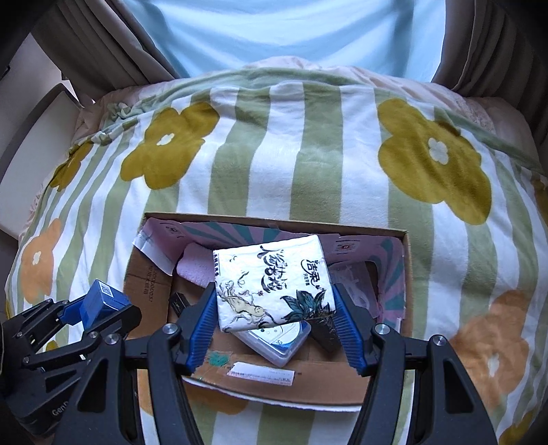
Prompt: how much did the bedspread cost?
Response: can't tell from the photo

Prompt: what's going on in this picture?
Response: a gripper with blue fingers is holding a white printed packet above a cardboard box of assorted items on a bed with a striped, flowery cover.

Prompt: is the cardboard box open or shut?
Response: it's open at the top.

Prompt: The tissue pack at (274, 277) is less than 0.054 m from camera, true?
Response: No.

